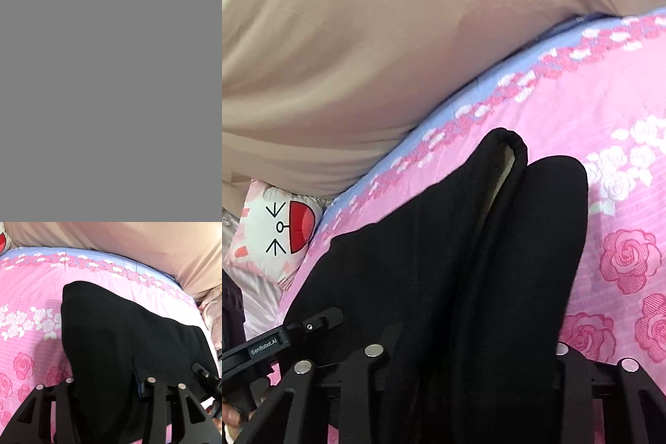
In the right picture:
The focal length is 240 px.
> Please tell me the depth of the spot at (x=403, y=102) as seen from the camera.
0.462 meters.
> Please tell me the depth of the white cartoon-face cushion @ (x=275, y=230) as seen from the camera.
0.709 meters.
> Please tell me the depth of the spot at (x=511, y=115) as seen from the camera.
0.286 meters.
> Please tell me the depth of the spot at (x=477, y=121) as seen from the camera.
0.351 meters.
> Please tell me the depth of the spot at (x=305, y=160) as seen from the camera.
0.602 meters.
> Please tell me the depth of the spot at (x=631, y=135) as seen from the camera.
0.138 meters.
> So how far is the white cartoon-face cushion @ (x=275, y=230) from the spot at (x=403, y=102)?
0.628 meters.
